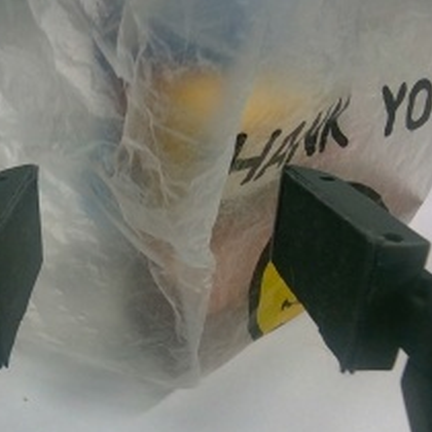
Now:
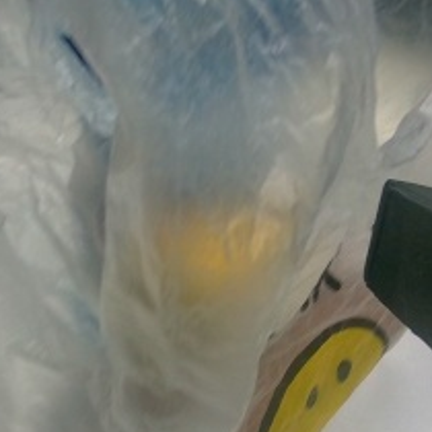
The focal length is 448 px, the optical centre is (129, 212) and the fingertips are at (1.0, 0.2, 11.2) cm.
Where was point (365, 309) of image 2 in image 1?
[369, 179]
